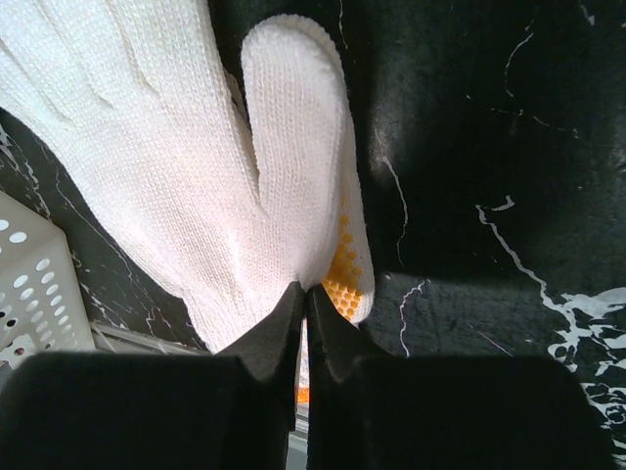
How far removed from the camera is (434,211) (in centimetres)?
12.1

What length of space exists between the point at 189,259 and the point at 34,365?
0.146 meters

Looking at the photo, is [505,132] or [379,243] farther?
[379,243]

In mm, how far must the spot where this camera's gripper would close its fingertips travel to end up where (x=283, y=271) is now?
12

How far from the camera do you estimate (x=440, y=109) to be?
0.102 m

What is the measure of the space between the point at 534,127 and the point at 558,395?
3.29 inches

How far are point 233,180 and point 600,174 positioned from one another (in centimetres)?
10.9

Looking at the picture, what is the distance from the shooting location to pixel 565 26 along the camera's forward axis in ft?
0.265

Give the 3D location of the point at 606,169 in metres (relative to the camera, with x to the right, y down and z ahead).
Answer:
(0.072, -0.017, 0.093)

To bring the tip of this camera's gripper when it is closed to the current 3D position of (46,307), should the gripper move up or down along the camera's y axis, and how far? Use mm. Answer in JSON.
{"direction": "down", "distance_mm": 29}

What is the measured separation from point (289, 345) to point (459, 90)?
0.076m

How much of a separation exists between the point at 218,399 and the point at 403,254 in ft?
0.375

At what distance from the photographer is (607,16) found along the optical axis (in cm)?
7.7

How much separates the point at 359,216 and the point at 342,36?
54 millimetres

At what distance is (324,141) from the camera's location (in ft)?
0.361

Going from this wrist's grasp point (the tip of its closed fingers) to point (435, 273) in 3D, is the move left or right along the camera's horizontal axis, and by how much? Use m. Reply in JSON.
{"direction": "right", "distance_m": 0.046}

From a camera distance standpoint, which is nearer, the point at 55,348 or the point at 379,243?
the point at 379,243

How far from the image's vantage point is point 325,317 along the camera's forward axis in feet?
0.333

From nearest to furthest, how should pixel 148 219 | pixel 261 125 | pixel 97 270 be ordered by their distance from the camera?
pixel 261 125 < pixel 148 219 < pixel 97 270

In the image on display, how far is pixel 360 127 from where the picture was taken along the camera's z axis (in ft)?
0.379

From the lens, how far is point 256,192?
0.136 m

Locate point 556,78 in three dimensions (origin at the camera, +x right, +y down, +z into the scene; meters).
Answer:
(0.055, -0.037, 0.087)

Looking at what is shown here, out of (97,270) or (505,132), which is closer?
(505,132)

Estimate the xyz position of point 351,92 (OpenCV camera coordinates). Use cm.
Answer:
(1.1, -4.2, 11.0)

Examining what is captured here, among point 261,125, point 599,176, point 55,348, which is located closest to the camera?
point 599,176

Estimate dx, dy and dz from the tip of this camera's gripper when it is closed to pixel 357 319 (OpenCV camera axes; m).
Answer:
(0.020, 0.013, 0.007)

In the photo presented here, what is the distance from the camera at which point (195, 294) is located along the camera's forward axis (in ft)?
0.631
